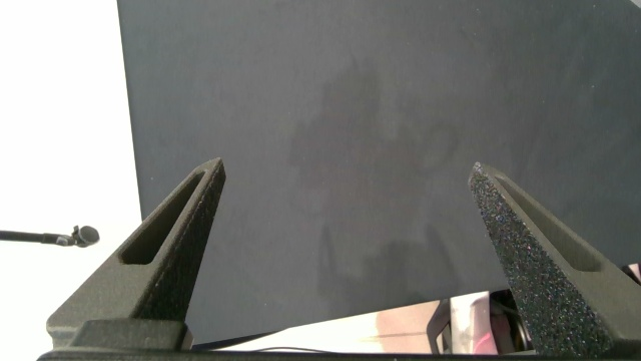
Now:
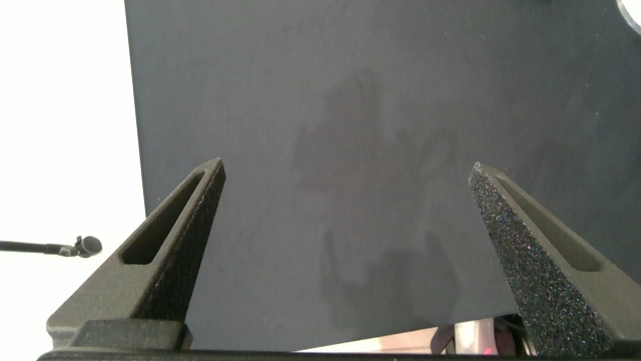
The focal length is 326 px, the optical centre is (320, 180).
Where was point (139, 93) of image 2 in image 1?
[131, 72]
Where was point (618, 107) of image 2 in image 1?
[614, 80]
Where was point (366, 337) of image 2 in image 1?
[361, 313]
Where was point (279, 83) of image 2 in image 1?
[273, 60]
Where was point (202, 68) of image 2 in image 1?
[194, 46]
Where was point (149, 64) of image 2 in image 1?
[141, 43]
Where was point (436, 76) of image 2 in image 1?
[430, 51]
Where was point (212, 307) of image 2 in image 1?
[206, 285]
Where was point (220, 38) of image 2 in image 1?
[212, 15]
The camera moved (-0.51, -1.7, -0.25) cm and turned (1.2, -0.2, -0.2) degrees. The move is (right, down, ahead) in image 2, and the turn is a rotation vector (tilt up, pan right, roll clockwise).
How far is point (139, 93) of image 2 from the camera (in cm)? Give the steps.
Same point in image 1: (131, 72)
Lens distortion: small
Without the rotation = (131, 72) rotated by (-1.2, 0.2, 0.2) degrees = (134, 79)
Disparity in y = 79 - 93 = -14 px
Pixels from centre = 79 - 180 = -101 px
Depth = (focal length · move down - pixels from centre · move ahead) / disparity = (326 · (-1.7) - (-101) · (-0.25)) / (-14) = (-554.2 - 25.25) / (-14) = -579.45 / (-14) = 41.4 cm
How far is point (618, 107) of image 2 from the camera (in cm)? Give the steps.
Same point in image 1: (614, 80)
Lens distortion: small
Without the rotation = (614, 80) rotated by (-1.2, 0.2, 0.2) degrees = (615, 88)
Disparity in y = 88 - 107 = -19 px
Pixels from centre = 88 - 180 = -92 px
Depth = (focal length · move down - pixels from centre · move ahead) / disparity = (326 · (-1.7) - (-92) · (-0.25)) / (-19) = (-554.2 - 23) / (-19) = -577.2 / (-19) = 30.4 cm
